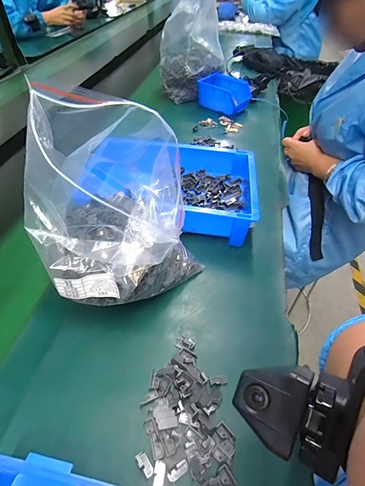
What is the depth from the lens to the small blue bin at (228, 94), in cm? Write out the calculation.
Opposite edges: (198, 94), (251, 94)
Actual size across the line of sight ≈ 16.6 cm
Size in pixels = 251 - 198 = 53 px
Focal length ≈ 280 px
Distance from the camera = focal length * actual size / size in pixels = 280 * 16.6 / 53 = 87.7 cm
